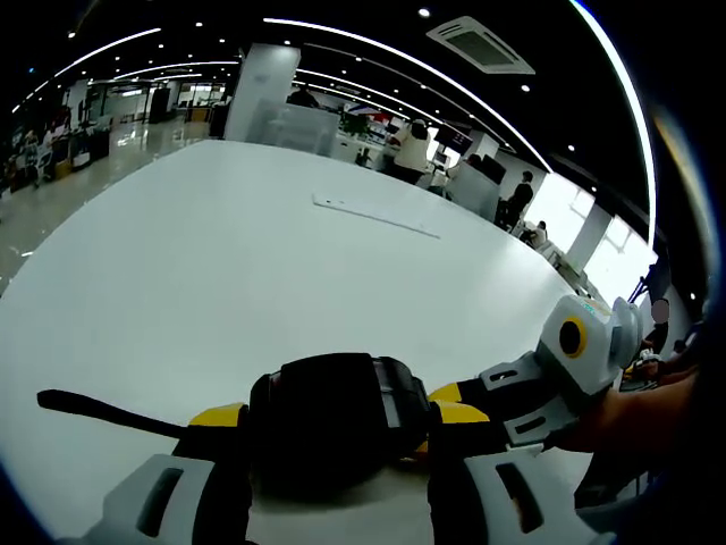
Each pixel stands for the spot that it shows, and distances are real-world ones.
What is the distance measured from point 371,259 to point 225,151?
577 mm

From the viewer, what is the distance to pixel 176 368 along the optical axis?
13.0cm

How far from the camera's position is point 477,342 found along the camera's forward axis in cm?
26.1

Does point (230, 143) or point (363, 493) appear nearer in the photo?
point (363, 493)

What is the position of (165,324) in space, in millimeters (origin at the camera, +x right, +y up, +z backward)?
(-147, -29, -149)

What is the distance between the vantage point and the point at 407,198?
0.677 metres

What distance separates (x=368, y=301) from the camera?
253 mm

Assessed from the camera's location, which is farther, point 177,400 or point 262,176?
point 262,176

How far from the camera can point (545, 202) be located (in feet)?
13.283

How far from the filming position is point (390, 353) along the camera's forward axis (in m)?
0.208

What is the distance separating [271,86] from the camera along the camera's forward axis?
3.309 metres

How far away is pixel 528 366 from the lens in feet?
0.528

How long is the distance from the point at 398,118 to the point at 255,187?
644.7cm

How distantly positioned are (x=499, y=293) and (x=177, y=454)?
488 mm

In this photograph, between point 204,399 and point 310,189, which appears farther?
point 310,189

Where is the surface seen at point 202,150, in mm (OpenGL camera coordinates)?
(-431, 401, -523)

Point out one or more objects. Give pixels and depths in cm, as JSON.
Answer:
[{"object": "case", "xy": [329, 422], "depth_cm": 6.9}]

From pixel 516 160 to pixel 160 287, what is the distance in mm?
7378
